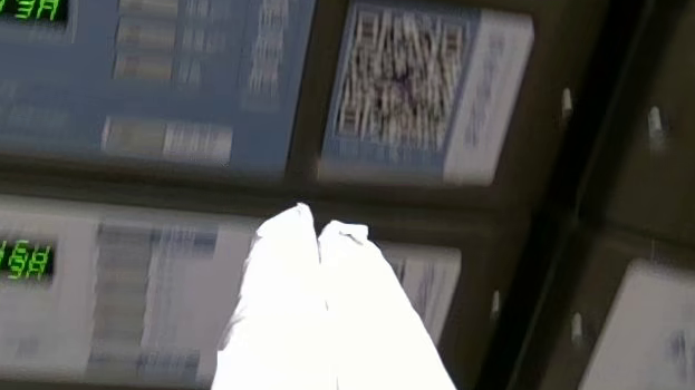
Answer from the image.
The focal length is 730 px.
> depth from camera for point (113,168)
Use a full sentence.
Seen from the camera, point (113,168) lies at a depth of 36.1 centimeters.
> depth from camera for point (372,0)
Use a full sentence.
Seen from the camera, point (372,0) lies at a depth of 36.9 centimeters.
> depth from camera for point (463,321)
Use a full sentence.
Seen from the camera, point (463,321) lies at a depth of 46.4 centimeters.
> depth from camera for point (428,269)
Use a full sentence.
Seen from the camera, point (428,269) lies at a depth of 44.0 centimeters.
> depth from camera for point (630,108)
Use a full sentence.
Seen from the camera, point (630,108) lies at a depth of 43.7 centimeters.
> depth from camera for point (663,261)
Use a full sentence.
Seen from the camera, point (663,261) lies at a depth of 45.9 centimeters.
